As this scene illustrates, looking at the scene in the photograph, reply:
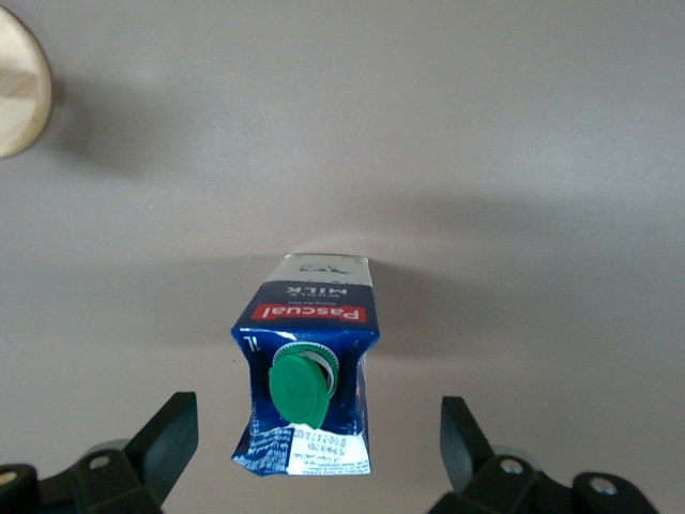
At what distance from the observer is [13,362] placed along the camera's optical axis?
1.309 feet

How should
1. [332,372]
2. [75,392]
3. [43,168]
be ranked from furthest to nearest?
[75,392]
[43,168]
[332,372]

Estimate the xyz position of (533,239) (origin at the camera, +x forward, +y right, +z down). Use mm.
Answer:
(375, 170, -20)

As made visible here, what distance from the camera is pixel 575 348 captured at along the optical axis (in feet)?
1.30

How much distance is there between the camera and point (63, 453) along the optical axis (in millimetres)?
418

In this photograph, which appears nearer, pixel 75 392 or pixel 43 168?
pixel 43 168

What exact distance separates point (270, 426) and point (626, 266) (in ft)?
1.17

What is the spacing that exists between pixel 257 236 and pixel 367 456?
0.766 feet

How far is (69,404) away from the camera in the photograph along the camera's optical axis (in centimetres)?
40.8

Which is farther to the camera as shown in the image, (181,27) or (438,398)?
(438,398)

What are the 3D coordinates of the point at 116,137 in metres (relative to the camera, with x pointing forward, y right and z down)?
(0.358, -0.200, -0.108)

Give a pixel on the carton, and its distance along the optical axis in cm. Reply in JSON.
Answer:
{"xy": [307, 354], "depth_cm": 18.9}

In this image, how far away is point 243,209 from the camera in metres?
0.37

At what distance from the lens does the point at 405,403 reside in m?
0.41

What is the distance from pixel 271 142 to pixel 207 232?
9.9 centimetres

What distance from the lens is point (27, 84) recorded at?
0.34 m

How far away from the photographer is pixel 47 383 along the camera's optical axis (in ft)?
1.32

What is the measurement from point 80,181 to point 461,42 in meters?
0.35
